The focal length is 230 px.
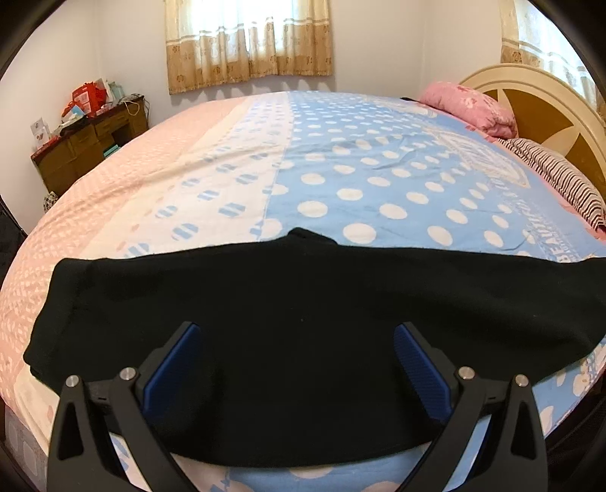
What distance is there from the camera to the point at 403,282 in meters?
0.15

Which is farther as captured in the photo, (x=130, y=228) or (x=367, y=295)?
(x=130, y=228)

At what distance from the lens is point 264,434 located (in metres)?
0.09

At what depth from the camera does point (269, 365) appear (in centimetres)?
12.0

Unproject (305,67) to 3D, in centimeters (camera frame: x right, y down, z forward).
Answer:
(8.4, -167.3, 152.9)

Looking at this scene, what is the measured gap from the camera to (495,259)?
165 mm

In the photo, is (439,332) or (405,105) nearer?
(439,332)

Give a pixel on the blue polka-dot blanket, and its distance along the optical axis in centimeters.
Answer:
(360, 182), 28.2 centimeters

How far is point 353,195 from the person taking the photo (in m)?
0.26

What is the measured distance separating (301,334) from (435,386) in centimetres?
8.5

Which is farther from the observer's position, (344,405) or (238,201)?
(238,201)

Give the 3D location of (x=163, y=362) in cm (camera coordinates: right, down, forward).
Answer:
(-5.0, 3.9, 7.1)

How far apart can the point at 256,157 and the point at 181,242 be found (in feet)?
0.66

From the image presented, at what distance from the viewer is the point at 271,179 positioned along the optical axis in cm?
28.6

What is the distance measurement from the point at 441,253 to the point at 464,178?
0.823 ft

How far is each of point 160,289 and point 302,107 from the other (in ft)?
2.52

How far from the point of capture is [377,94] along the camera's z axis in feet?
5.61

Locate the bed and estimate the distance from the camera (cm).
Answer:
[379, 170], 30.6 cm

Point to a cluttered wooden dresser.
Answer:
(87, 148)

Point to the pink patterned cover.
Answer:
[114,197]

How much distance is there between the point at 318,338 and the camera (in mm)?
130
